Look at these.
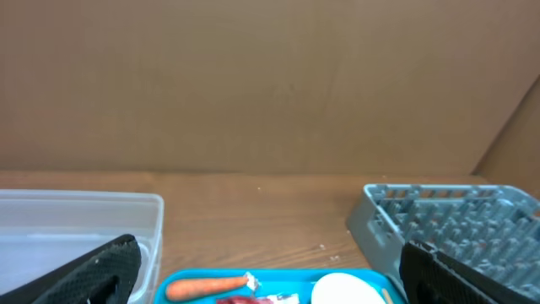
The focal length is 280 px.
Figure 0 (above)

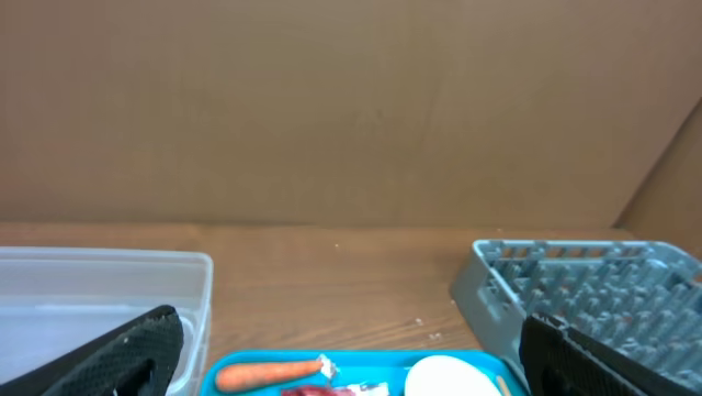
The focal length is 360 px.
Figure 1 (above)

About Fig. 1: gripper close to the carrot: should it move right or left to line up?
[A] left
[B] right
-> A
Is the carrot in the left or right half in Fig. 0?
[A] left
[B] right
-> A
